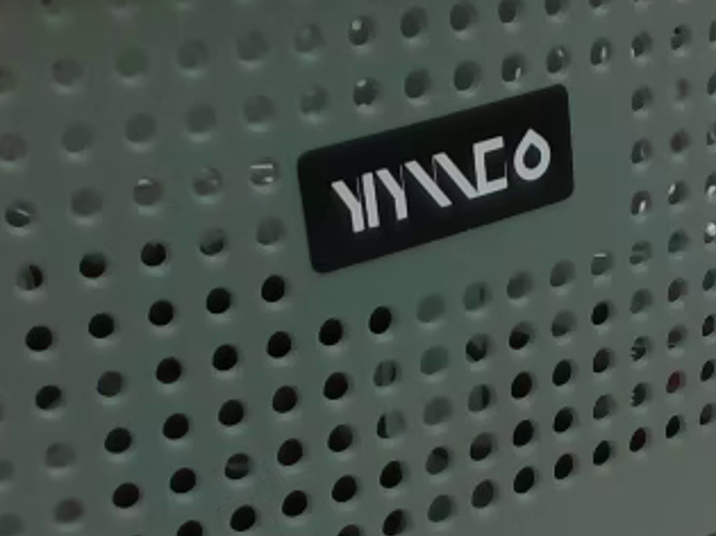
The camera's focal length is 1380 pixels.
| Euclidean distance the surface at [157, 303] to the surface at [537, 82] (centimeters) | 8.2 |
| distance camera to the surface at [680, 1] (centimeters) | 27.3 |
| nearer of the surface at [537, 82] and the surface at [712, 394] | surface at [537, 82] |
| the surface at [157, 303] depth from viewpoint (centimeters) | 23.0 |
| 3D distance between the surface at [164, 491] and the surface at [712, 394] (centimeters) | 12.9 |
